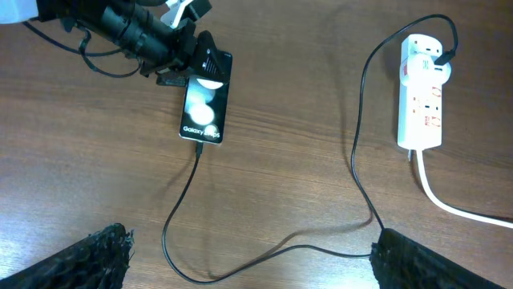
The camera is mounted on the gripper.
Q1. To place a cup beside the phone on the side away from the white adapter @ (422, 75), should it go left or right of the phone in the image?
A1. left

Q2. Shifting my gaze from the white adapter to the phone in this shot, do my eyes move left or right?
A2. left

